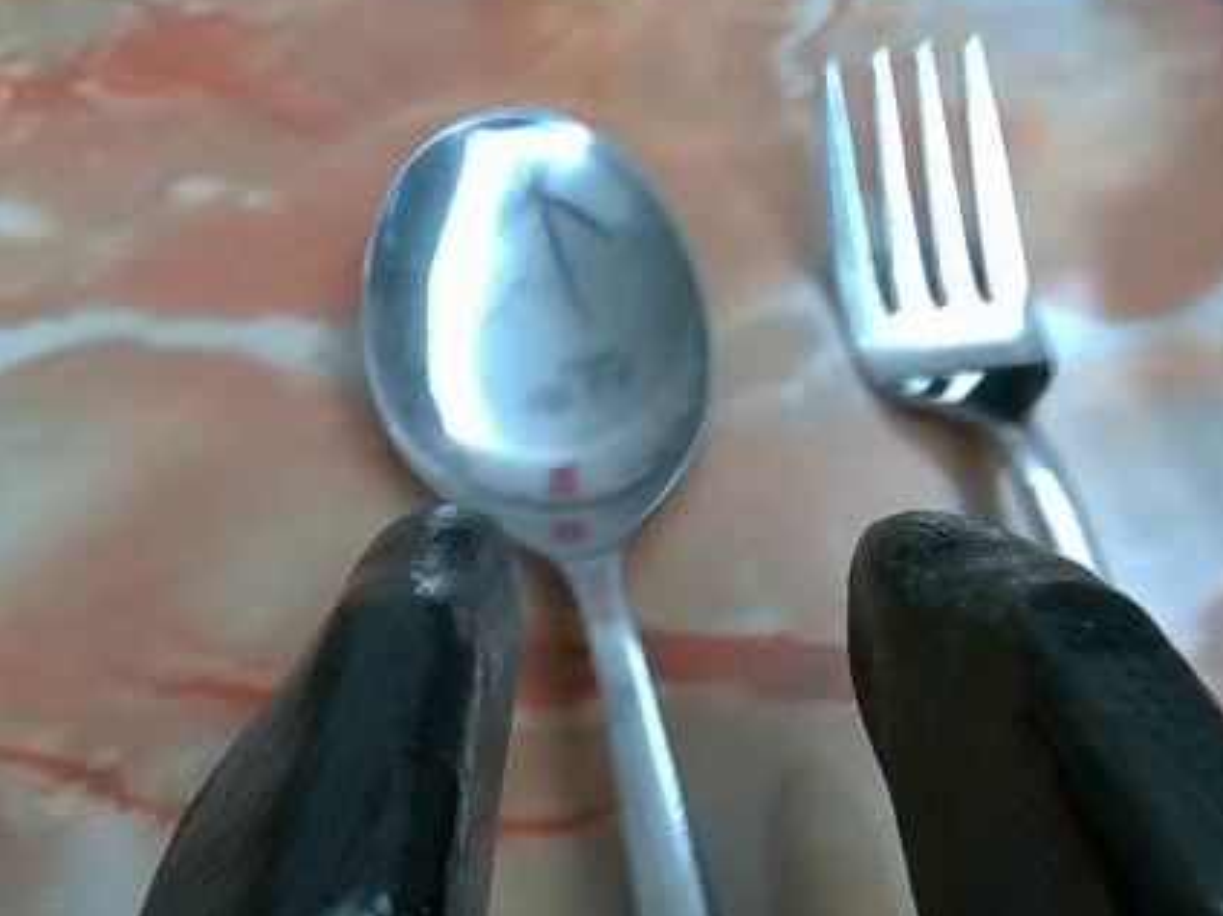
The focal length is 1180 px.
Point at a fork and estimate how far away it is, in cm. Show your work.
Position in the image: (949, 345)
Opposite edges: (851, 342), (1028, 301)
Span in the image = √((1028 - 851)² + (342 - 301)²) = 182 px
Real span ≈ 2.2 cm
Distance = focal length × real span / span in the image = 1180 × 2.2 / 182 = 14.3 cm
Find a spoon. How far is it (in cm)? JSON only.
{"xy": [533, 304], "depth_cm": 12.9}
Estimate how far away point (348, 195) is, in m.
0.168
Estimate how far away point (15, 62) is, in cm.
19.5
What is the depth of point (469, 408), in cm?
12.8
